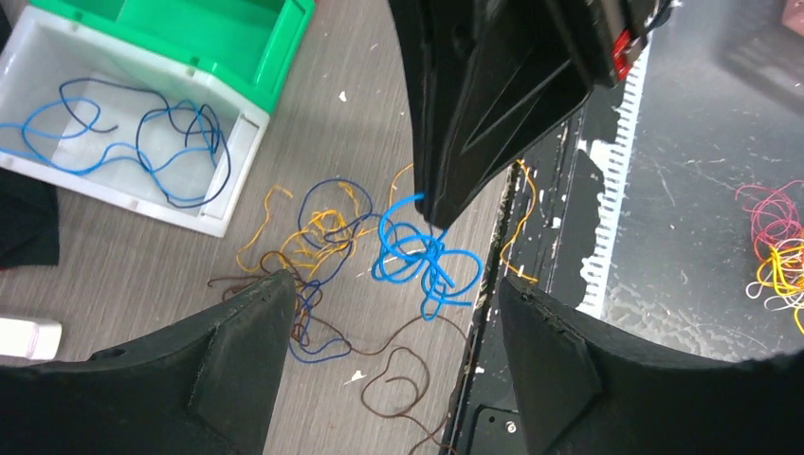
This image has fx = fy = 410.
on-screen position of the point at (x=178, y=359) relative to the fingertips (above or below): below
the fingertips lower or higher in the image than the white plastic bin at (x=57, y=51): lower
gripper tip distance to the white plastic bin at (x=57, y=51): 366 mm
